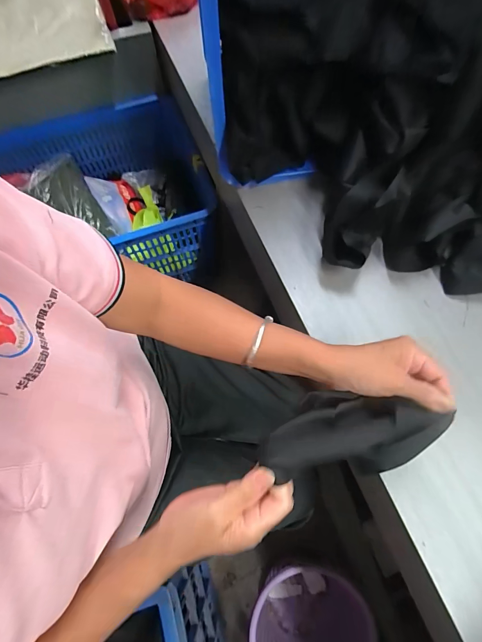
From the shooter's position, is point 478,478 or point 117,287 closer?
point 117,287

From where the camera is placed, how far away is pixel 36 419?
9.24 inches

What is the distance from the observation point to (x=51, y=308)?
245 millimetres

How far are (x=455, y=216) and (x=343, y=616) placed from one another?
978 millimetres

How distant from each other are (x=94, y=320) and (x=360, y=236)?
0.37 m

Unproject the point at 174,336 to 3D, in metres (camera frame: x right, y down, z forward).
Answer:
(-0.075, 0.019, 0.370)

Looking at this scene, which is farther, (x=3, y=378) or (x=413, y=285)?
(x=413, y=285)

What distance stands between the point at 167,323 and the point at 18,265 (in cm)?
16.4

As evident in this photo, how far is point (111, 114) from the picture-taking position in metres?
0.84

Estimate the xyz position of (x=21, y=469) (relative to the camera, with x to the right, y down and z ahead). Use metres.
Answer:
(-0.146, 0.100, 0.216)

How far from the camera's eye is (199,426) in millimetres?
548

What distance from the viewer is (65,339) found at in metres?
0.26

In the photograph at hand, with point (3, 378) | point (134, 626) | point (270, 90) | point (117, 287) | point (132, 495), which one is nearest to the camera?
point (3, 378)

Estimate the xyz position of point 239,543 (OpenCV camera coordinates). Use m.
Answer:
(-0.001, 0.195, 0.280)

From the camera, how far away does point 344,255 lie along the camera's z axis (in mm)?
479

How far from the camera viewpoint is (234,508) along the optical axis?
0.937ft

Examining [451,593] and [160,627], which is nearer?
[451,593]

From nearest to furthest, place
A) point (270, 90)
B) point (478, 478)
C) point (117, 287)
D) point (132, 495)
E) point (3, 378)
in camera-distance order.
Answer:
point (3, 378) → point (117, 287) → point (132, 495) → point (478, 478) → point (270, 90)

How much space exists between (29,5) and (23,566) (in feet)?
3.58

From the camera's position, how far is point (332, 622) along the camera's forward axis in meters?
0.83

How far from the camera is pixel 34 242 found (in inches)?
9.26

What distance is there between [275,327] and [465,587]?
0.36 meters

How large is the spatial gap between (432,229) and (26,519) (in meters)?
0.52
